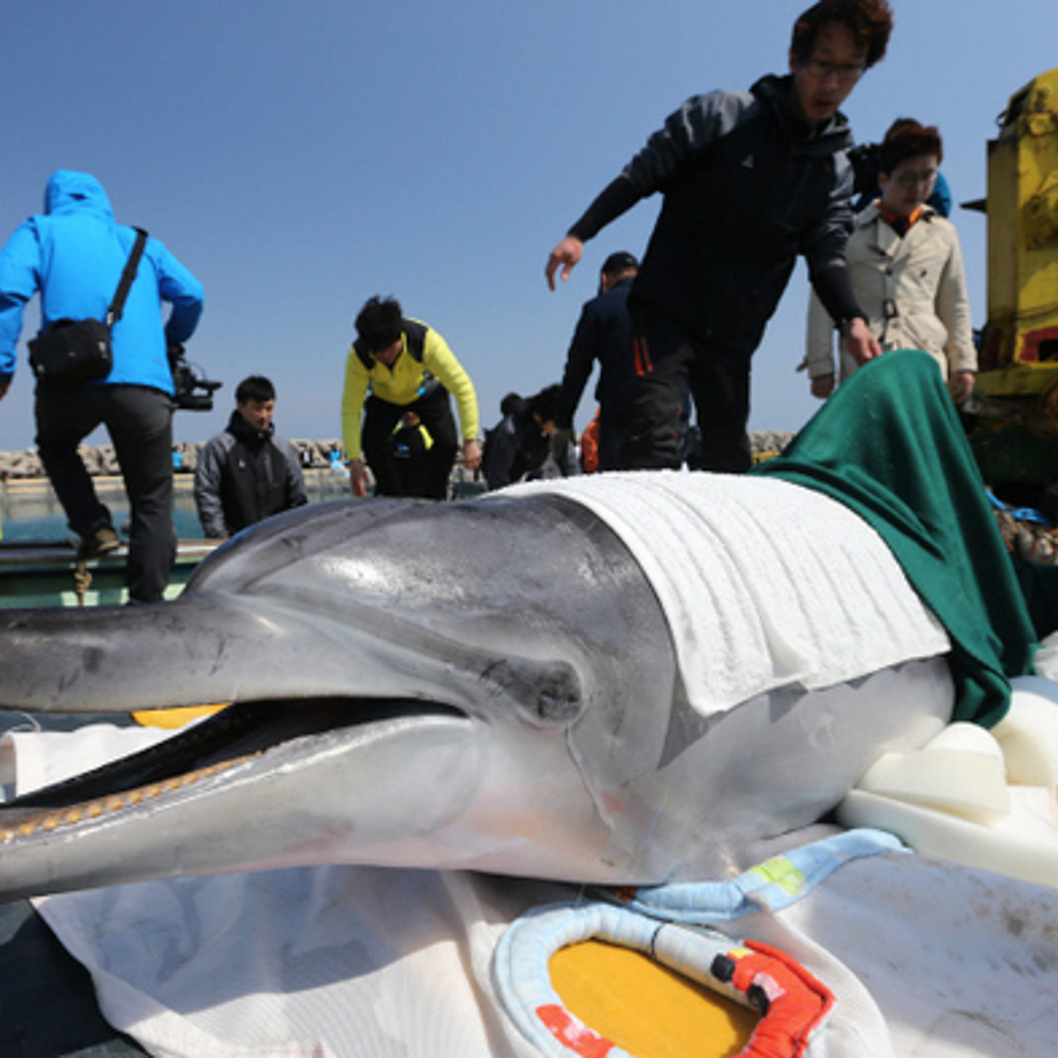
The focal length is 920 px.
Which of the dolphin at <375, 722> and the green tarp at <930, 520> is the camera farther from?
The green tarp
How far apart, point to point, are the white wet cloth on dolphin at <760, 582> and the dolphin at <375, 722> in centimetres?
44 centimeters
What distance separates the white wet cloth on dolphin at <760, 582> from the camera in centimetres?
95 centimeters
